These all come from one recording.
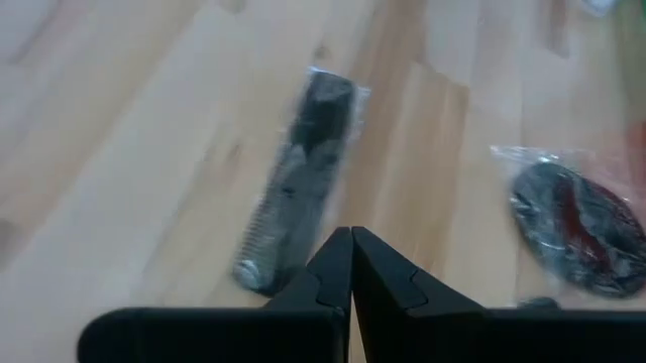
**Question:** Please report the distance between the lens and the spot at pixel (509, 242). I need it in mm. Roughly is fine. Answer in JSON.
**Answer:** {"value_mm": 184}

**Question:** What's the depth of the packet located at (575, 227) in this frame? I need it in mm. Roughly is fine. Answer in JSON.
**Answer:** {"value_mm": 194}

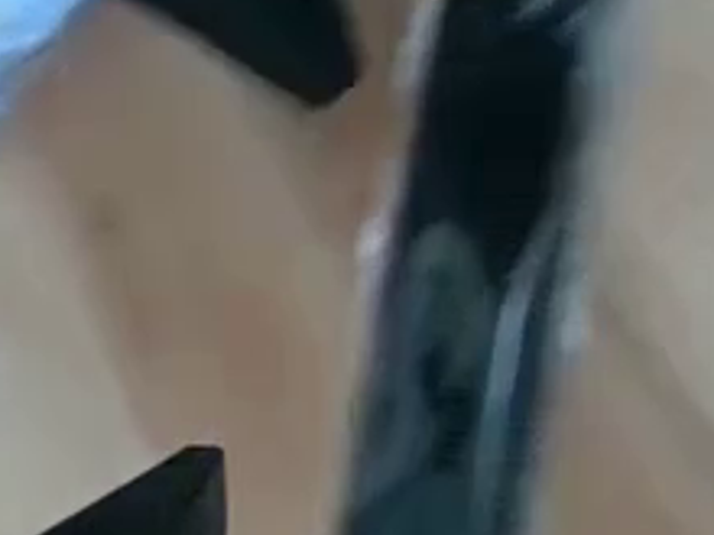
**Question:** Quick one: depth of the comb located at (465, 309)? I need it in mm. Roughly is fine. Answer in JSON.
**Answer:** {"value_mm": 163}

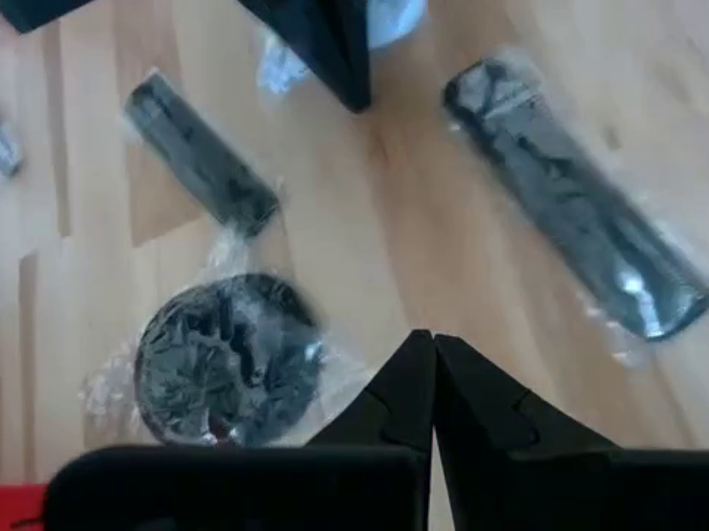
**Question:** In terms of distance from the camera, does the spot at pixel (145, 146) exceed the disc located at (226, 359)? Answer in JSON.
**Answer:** {"value": true}

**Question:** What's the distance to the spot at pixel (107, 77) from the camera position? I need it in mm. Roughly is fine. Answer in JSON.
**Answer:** {"value_mm": 299}

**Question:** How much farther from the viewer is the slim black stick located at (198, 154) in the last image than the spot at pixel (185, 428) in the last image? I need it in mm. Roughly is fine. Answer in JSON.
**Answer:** {"value_mm": 39}

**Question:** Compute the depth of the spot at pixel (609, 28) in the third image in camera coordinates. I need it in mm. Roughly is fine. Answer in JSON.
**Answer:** {"value_mm": 177}

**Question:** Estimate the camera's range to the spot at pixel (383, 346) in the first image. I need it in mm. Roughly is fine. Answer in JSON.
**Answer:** {"value_mm": 70}

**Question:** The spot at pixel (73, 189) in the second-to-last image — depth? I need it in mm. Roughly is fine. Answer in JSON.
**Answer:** {"value_mm": 215}

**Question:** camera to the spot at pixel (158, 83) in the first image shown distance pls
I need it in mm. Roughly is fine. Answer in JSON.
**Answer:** {"value_mm": 161}

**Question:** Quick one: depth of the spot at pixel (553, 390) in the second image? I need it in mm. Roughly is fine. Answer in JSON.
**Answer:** {"value_mm": 152}

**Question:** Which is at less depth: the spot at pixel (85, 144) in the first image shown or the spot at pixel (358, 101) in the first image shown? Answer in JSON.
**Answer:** {"value": "spot at pixel (85, 144) in the first image shown"}

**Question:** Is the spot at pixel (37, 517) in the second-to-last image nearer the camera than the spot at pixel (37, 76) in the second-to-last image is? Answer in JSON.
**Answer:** {"value": true}

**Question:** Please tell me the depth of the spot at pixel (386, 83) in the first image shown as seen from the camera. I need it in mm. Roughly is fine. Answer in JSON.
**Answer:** {"value_mm": 202}

